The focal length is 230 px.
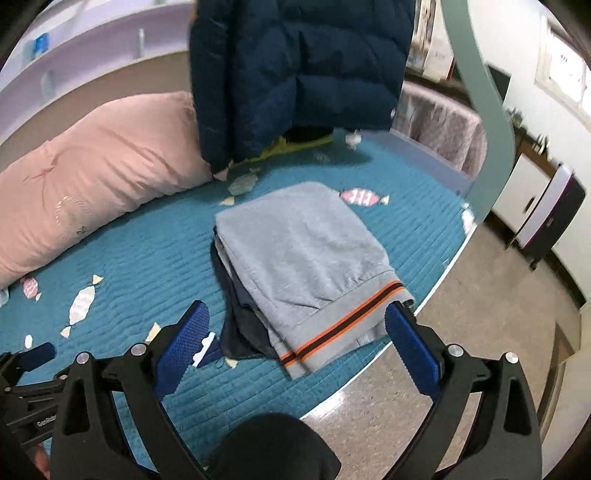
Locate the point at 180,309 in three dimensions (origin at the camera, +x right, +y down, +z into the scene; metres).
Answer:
(-0.207, 0.122, 0.356)

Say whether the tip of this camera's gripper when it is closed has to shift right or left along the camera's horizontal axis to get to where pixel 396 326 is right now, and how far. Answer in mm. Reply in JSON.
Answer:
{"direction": "right", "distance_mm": 49}

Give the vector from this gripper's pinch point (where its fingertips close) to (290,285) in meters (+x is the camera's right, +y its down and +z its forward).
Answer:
(-0.011, 0.031, 0.211)

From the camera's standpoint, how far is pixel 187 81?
0.790 m

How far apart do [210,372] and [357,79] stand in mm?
740

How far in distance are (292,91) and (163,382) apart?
59.1cm

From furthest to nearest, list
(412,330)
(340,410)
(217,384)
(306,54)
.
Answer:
(340,410), (306,54), (217,384), (412,330)

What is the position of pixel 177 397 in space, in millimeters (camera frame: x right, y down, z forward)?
(-182, 241, 253)

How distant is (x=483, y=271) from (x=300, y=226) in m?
1.295

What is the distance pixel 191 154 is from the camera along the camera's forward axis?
485 millimetres

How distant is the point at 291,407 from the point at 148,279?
1.171ft

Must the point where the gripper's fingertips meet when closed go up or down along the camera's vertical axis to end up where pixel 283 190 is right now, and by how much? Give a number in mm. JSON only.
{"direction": "up", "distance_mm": 134}

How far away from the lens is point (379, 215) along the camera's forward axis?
55.2 cm

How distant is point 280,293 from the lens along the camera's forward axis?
33.2 centimetres

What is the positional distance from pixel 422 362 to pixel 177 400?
13.89 inches

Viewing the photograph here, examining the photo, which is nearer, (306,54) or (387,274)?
(387,274)

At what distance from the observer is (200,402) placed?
0.835 feet

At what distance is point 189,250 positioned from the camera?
1.456 ft

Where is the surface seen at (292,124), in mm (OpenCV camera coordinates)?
(-10, -315, 562)

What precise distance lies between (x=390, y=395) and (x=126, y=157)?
109.8cm

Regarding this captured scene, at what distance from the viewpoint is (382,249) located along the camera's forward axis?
36.7 centimetres

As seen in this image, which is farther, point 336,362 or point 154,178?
point 154,178

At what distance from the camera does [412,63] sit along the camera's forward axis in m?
1.421

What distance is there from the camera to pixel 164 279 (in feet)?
1.288

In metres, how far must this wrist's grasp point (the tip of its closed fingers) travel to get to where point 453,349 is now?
0.088

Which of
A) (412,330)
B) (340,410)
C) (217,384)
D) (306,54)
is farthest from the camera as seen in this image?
(340,410)

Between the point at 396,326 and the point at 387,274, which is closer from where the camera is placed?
the point at 396,326
